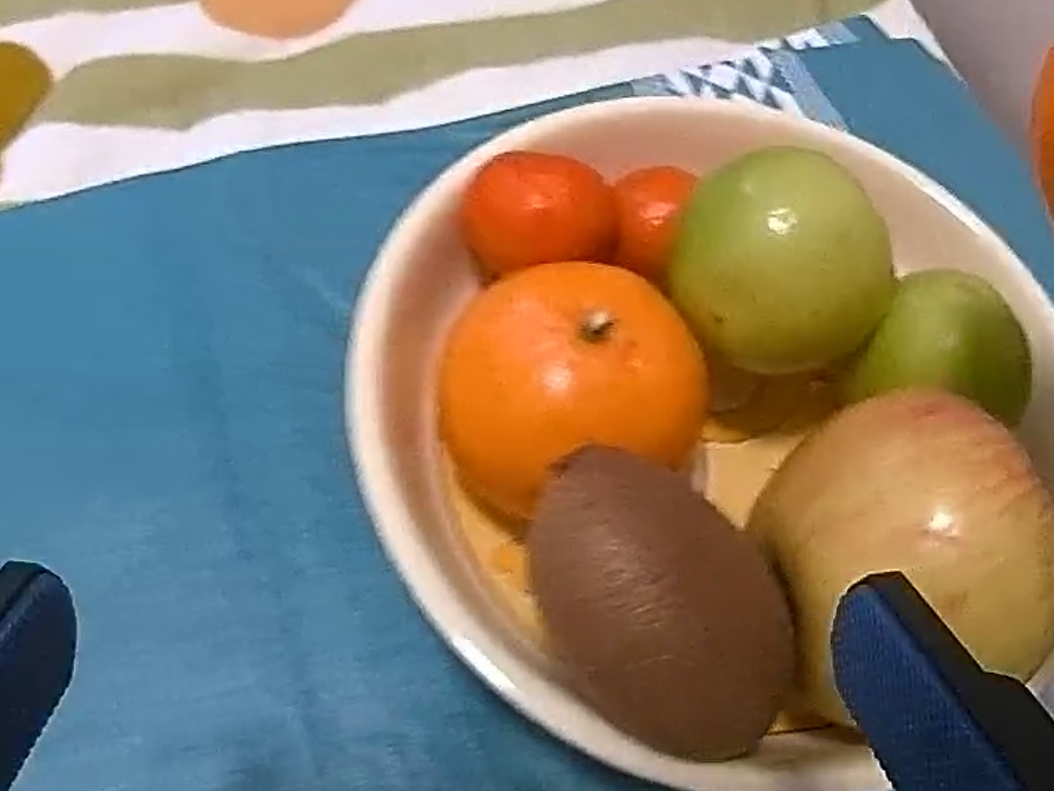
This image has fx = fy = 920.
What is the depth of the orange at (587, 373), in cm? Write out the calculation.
True span ≈ 5.7 cm
Edge pixels: (439, 425), (694, 336)
Apparent span = √((694 - 439)² + (425 - 336)²) = 270 px
Distance = focal length · true span / apparent span = 920 · 5.7 / 270 = 19.4 cm
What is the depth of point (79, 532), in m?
0.21
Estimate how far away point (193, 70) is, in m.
0.60
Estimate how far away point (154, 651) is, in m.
0.19
